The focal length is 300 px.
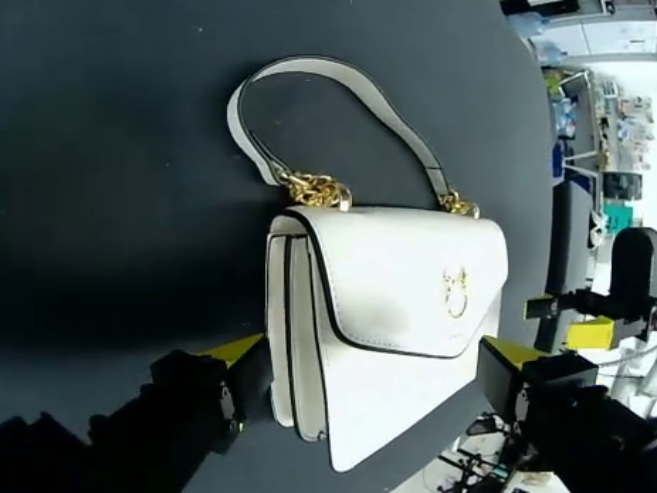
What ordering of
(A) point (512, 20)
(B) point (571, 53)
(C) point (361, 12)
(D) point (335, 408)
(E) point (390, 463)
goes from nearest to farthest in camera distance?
1. (D) point (335, 408)
2. (C) point (361, 12)
3. (E) point (390, 463)
4. (A) point (512, 20)
5. (B) point (571, 53)

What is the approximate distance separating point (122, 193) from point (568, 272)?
1180 mm

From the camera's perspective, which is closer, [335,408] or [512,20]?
[335,408]

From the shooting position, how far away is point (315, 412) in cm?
14.0

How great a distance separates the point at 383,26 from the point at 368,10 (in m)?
0.019

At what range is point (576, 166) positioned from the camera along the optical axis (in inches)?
124.38

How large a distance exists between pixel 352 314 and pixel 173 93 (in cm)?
13.1

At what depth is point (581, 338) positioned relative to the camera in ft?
0.558

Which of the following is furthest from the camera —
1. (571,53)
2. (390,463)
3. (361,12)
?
(571,53)

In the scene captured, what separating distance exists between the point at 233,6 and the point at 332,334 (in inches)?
6.96

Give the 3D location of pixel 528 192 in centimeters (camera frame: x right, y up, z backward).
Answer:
(32.9, 9.0, -41.3)

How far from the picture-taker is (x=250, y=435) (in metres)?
0.159

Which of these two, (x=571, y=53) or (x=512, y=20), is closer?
(x=512, y=20)

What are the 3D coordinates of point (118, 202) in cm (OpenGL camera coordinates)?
(-9.5, 1.8, -11.0)

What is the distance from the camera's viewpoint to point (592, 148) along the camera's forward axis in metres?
2.903

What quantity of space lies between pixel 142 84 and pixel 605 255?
493.8 cm

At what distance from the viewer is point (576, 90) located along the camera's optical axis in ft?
3.461

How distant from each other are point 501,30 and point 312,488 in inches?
25.01

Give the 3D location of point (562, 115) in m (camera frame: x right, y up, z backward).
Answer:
(2.697, 1.556, -2.484)

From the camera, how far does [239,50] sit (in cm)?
13.0

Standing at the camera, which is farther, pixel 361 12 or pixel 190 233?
pixel 361 12

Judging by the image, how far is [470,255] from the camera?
189mm

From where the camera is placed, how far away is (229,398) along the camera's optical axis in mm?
76
